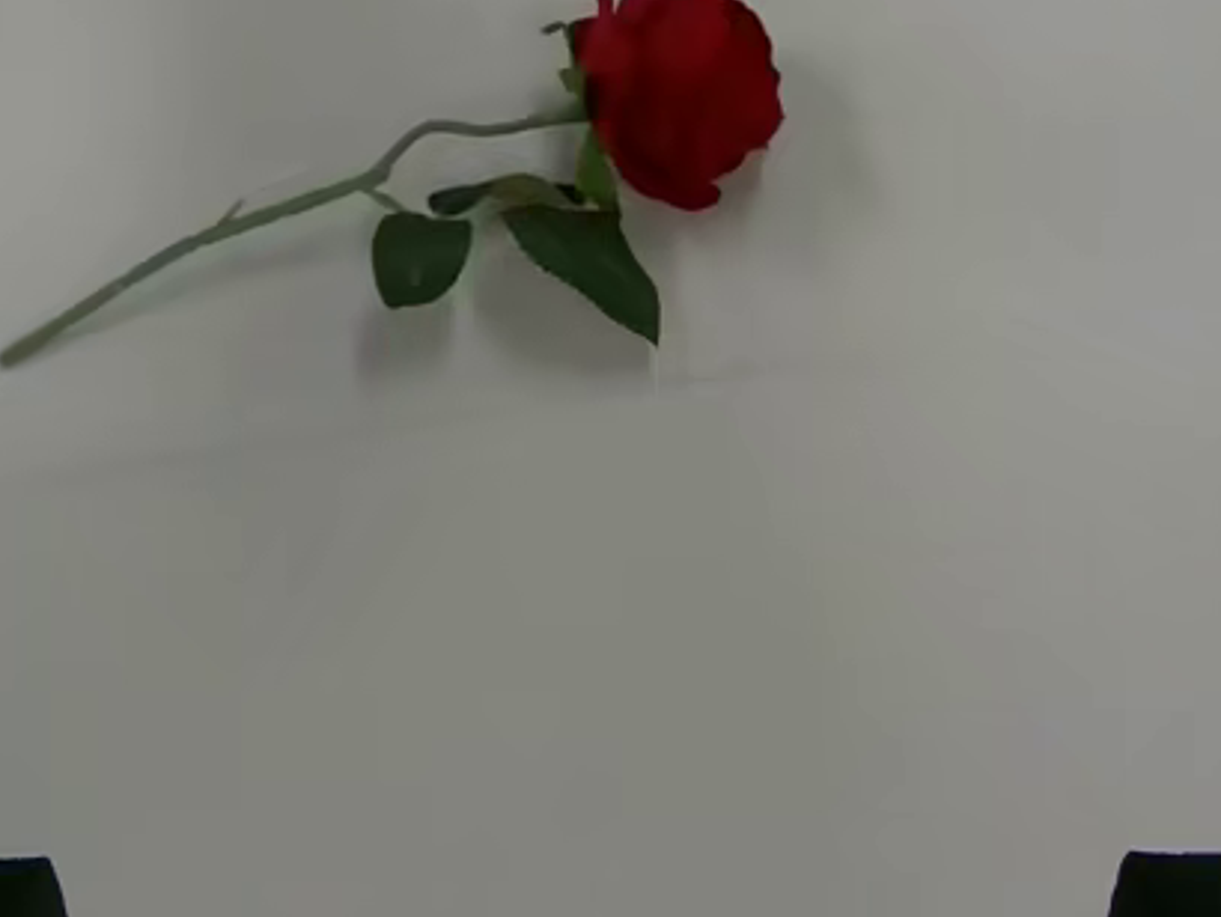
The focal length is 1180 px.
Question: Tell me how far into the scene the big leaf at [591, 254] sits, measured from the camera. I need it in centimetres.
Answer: 38.3

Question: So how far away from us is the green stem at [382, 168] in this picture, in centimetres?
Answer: 44.8

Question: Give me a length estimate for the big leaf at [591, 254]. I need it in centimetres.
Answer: 5.4

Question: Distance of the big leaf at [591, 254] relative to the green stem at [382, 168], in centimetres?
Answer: 10.8

